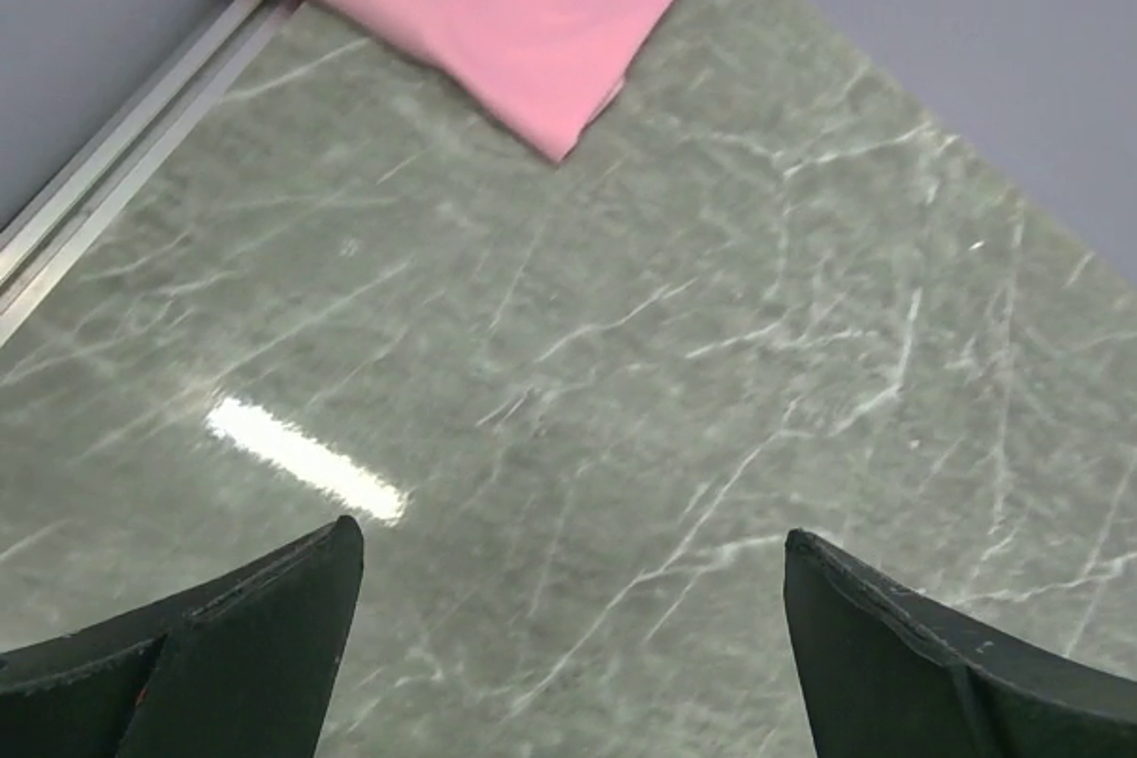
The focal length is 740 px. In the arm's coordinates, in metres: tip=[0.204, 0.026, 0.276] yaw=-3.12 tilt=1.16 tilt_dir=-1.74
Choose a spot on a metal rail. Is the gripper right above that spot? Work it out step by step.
Metal rail: pixel (113, 151)
Spot straight below the gripper: (388, 597)
Error right in the image ≈ -0.157 m
Error up in the image ≈ 0.223 m
Image right, in the arm's axes = (cos(yaw), sin(yaw)) = (cos(-3.12), sin(-3.12)) = (-1.000, -0.022)
Image up, in the arm's axes = (-sin(yaw), cos(yaw)) = (0.022, -1.000)
Move = error right × image right + error up × image up = -0.157 × (-1.000, -0.022) + 0.223 × (0.022, -1.000) = (0.162, -0.220) m
Goal = tip + move = (0.204, 0.026) + (0.162, -0.220) = (0.366, -0.194) m
Distance to move = √(0.162² + (-0.220)²) = 0.273 m
Lined up (within 0.02 m)? 0.273 ≥ 0.02, so no
